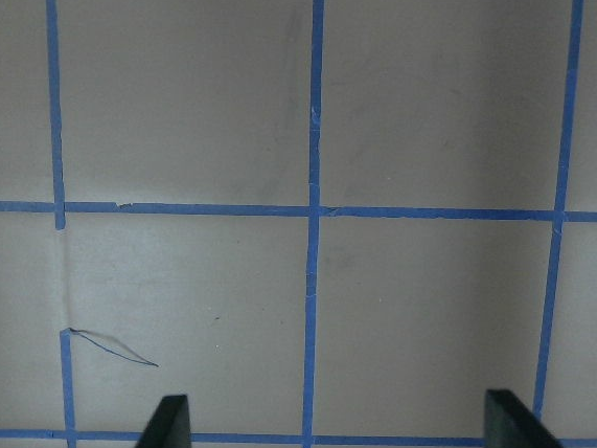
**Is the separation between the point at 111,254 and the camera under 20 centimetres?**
no

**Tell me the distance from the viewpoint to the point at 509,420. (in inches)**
5.0 inches

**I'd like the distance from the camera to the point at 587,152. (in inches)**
18.3 inches

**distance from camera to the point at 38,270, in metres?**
0.479 metres

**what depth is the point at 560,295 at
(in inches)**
19.1 inches

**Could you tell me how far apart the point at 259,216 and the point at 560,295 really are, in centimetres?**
31.1 centimetres

